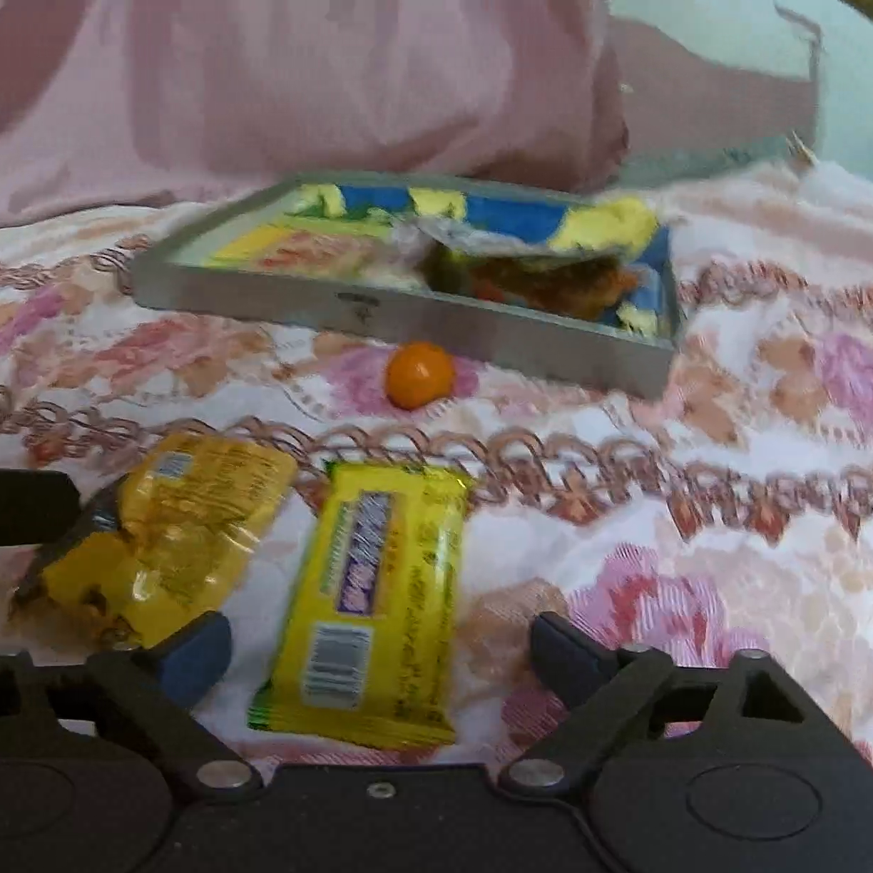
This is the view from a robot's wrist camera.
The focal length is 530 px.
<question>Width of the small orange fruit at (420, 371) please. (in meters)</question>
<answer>About 0.032 m.</answer>
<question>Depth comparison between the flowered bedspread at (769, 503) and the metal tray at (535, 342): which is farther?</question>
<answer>The metal tray.</answer>
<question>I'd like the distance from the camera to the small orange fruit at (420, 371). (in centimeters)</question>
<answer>About 23.5 cm.</answer>
